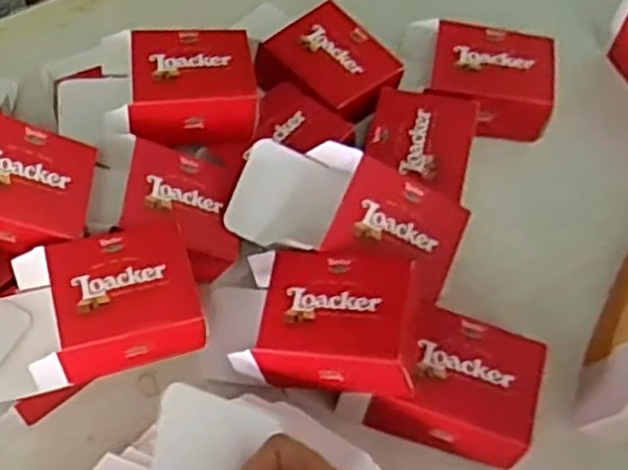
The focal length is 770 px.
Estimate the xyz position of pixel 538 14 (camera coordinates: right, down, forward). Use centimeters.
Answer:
(19.9, -20.8, 78.9)

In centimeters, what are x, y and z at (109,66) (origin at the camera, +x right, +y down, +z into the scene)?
(-17.8, -14.8, 64.5)

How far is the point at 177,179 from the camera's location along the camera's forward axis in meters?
0.601

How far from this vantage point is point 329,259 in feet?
1.883

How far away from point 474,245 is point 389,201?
0.156 m

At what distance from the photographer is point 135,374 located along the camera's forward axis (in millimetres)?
592

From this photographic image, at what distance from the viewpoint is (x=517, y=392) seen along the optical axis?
58.1 centimetres

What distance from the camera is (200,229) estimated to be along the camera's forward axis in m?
0.600

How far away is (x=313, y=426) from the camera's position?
0.549 metres

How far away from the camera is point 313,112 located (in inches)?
26.23

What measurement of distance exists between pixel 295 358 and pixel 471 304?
22.4 cm

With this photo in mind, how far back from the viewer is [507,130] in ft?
2.438

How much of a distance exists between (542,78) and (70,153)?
1.344 feet

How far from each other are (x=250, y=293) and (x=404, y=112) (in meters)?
0.206

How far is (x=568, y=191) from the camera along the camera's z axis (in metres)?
0.740

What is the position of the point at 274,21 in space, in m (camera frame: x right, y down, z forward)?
(-0.046, -0.222, 0.805)
